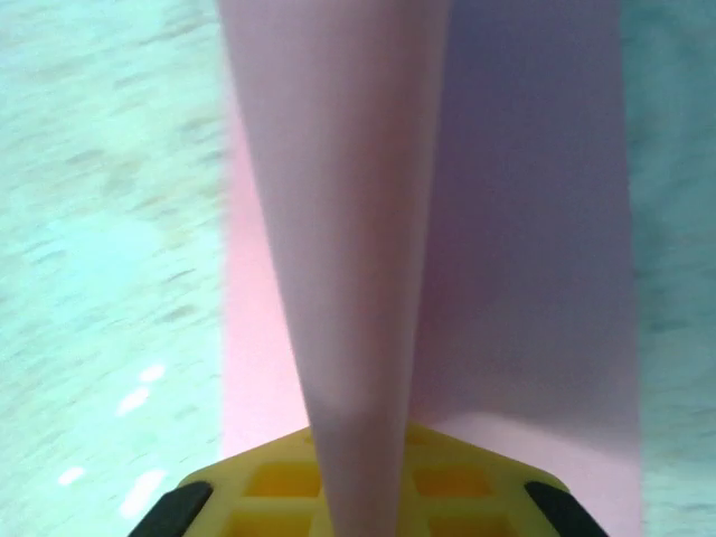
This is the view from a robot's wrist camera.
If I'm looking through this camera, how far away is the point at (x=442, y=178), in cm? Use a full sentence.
Measured from the camera, the point at (x=442, y=178) is 8.5 cm away.
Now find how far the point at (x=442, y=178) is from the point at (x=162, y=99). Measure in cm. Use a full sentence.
A string stretched from the point at (x=162, y=99) to the point at (x=442, y=178) would measure 6.7 cm.
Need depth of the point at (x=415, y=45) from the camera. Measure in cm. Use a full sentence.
The point at (x=415, y=45) has a depth from the camera of 7.6 cm.
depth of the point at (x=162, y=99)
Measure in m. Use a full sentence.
In this image, the depth of the point at (x=162, y=99) is roughly 0.100 m.
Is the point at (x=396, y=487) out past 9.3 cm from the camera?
no
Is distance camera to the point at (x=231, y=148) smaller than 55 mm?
no
